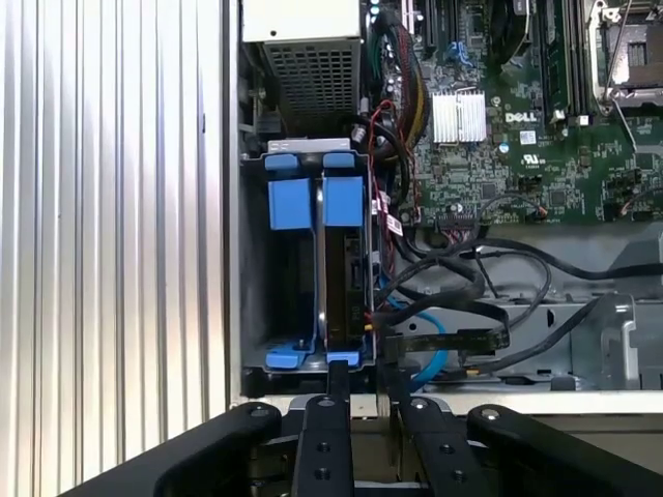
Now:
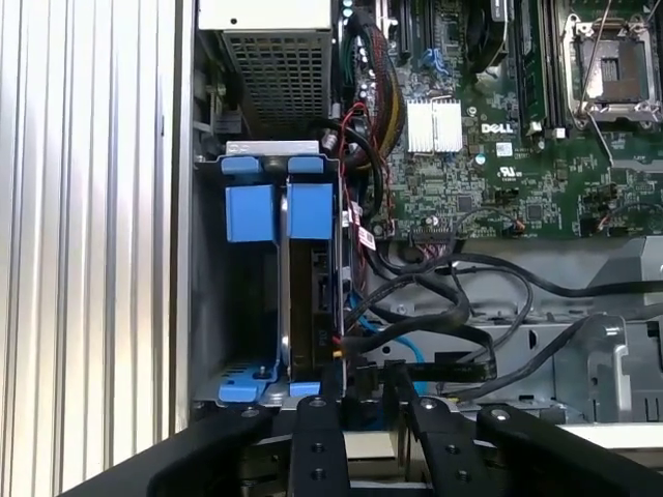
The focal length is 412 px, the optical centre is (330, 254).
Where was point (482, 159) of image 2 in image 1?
[505, 148]
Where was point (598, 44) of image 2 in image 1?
[624, 28]
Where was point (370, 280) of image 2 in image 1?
[397, 263]
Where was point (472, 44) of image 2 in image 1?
[496, 35]
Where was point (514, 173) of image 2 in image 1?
[537, 160]
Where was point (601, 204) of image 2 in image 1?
[625, 189]
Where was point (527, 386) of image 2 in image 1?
[545, 361]
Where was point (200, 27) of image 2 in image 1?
[244, 40]
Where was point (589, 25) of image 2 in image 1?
[616, 10]
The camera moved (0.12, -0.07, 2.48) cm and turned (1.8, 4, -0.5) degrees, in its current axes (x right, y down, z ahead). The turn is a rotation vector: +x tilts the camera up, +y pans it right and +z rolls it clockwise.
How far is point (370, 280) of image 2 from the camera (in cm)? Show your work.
Same point in image 1: (397, 263)
Lens distortion: small
With the camera's turn undone = (397, 263) rotated by (-1.8, -4, 0.5) degrees = (368, 276)
Shift in y = 276 - 280 = -4 px, too small to triangulate
Depth by eye ~ 33.3 cm
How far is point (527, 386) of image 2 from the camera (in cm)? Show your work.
Same point in image 1: (545, 361)
Lens distortion: small
With the camera's turn undone = (545, 361) rotated by (-1.8, -4, 0.5) degrees = (510, 373)
Shift in x = 510 - 527 = -17 px
Pixels from centre = 510 - 330 = 180 px
Depth = (focal length * move right - pixels from centre * move ahead) / shift = (412 * 0.12 - 180 * 2.48) / (-17) = (49.44 - 446.4) / (-17) = -396.96 / (-17) = 23.4 cm
